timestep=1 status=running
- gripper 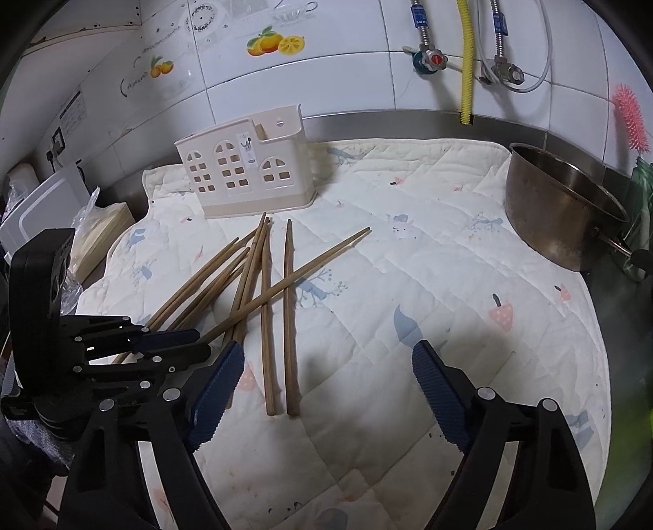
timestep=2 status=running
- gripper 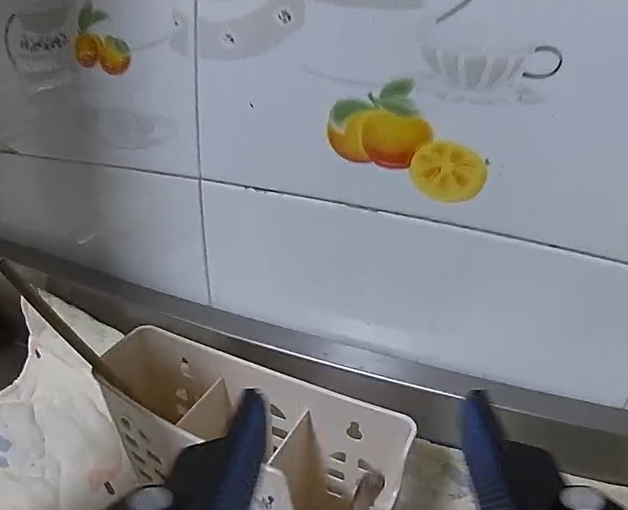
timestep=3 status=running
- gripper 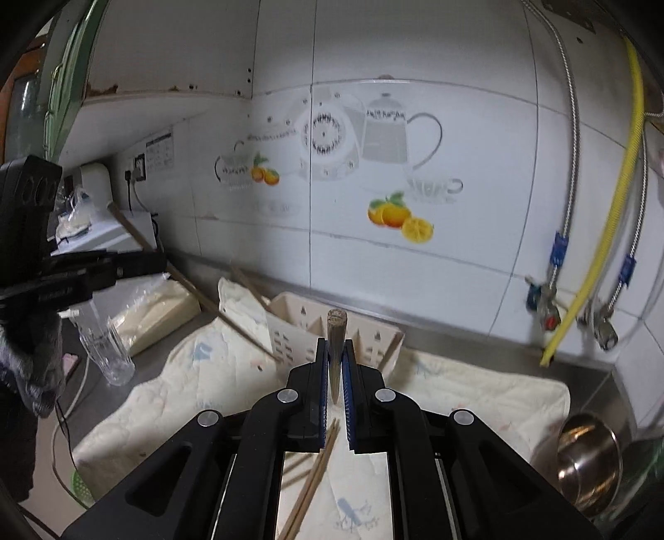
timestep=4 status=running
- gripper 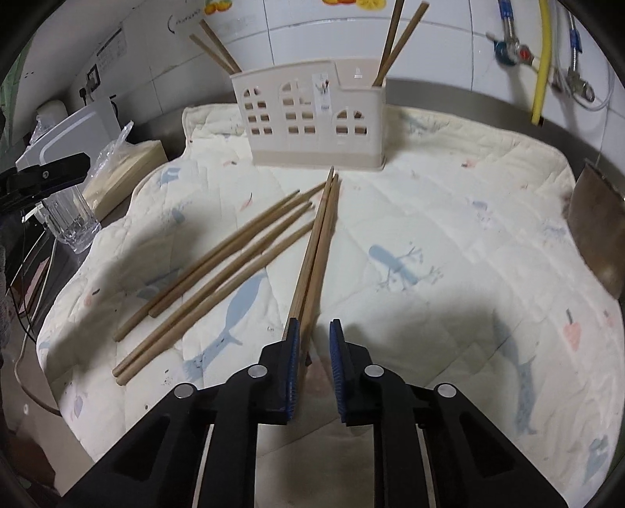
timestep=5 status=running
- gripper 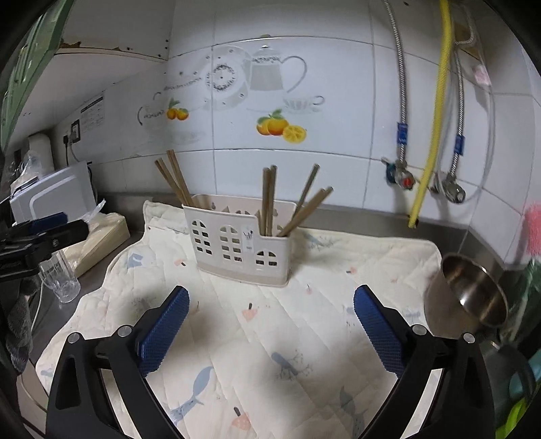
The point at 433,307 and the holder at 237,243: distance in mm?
approximately 360 millimeters
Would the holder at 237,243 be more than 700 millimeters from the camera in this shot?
no
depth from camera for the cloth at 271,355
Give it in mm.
approximately 251 millimeters
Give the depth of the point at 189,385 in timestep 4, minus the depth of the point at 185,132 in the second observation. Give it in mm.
-293 millimeters
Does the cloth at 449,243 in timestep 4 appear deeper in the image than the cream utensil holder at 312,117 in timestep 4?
no
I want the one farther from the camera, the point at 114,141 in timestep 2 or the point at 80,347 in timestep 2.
the point at 114,141 in timestep 2
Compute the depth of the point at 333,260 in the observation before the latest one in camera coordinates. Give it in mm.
approximately 184 millimeters
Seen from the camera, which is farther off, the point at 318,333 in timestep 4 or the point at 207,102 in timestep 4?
the point at 207,102 in timestep 4
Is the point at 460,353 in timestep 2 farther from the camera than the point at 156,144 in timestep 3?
no
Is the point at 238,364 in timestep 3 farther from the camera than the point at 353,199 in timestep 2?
yes
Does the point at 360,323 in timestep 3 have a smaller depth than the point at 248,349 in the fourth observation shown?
no
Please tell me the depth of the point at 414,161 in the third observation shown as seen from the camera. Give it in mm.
approximately 306 millimeters
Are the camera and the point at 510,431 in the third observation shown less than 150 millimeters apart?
no
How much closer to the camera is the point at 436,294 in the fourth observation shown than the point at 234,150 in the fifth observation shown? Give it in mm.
265 millimeters
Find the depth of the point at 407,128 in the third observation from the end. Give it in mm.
approximately 288 millimeters
